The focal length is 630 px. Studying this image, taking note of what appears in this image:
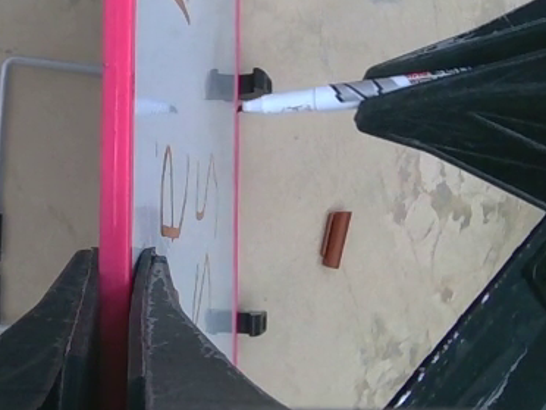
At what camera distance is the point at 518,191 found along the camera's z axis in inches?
9.41

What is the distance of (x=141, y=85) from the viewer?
0.134 m

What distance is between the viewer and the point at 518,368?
57.3 centimetres

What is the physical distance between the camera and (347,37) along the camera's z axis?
47.5 centimetres

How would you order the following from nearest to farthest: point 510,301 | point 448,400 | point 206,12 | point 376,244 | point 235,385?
1. point 235,385
2. point 206,12
3. point 376,244
4. point 448,400
5. point 510,301

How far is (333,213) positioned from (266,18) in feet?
0.481

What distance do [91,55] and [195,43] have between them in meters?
0.169

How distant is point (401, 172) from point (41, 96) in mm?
282

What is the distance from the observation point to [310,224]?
0.459 m

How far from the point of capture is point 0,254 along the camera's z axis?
1.093 feet

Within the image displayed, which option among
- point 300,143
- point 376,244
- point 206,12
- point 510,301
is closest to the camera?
point 206,12

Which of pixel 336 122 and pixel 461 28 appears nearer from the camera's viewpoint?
pixel 336 122

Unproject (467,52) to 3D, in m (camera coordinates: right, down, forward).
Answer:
(0.065, -0.052, 0.226)

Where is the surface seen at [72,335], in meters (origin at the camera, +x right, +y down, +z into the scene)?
(-0.030, 0.019, 0.091)

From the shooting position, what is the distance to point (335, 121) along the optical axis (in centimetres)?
47.0

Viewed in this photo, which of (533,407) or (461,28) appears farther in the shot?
(533,407)

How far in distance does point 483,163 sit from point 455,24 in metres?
0.336

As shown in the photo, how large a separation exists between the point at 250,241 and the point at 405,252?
5.51 inches

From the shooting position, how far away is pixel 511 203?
578 millimetres

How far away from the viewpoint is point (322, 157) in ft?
1.521

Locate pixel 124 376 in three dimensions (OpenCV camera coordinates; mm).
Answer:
(-28, 32, 118)

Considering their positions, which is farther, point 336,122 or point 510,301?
point 510,301
